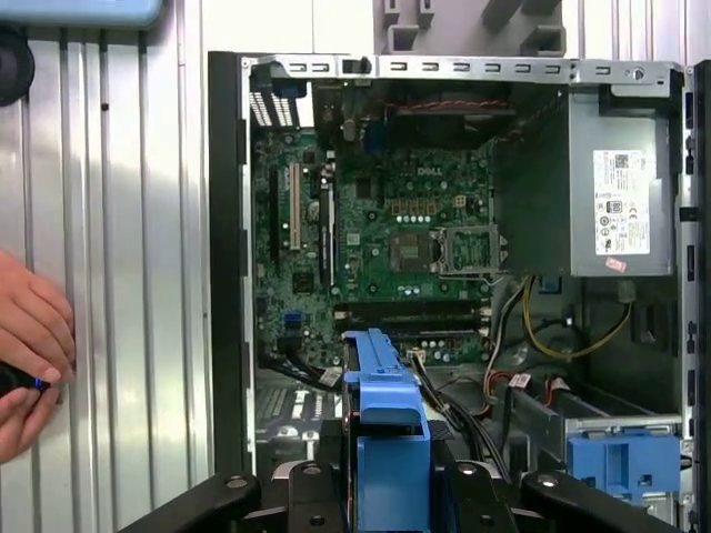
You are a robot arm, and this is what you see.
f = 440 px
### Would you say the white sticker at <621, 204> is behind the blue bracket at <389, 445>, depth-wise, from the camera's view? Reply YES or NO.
YES

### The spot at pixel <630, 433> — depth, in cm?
~32.1cm

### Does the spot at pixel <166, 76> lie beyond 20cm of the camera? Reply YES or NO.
YES

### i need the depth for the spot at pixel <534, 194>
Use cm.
~37.9cm

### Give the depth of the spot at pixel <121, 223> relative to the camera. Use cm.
~46.1cm

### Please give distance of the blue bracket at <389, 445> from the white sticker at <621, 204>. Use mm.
~293mm

